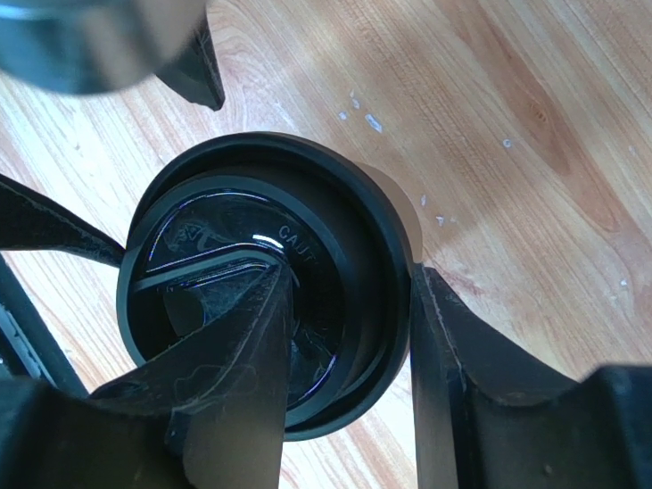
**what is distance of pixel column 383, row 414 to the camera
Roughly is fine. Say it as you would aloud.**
twenty-six centimetres

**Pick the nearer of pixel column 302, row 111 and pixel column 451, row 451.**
pixel column 451, row 451

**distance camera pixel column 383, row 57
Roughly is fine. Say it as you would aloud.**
twenty-three centimetres

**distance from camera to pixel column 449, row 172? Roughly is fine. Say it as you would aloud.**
twenty-three centimetres

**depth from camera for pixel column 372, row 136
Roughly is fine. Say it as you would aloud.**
twenty-four centimetres

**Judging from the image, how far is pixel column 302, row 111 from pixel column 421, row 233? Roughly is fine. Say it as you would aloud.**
seven centimetres

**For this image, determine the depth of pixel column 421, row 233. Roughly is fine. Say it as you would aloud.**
twenty-four centimetres

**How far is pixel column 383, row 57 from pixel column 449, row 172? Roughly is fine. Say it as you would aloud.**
five centimetres

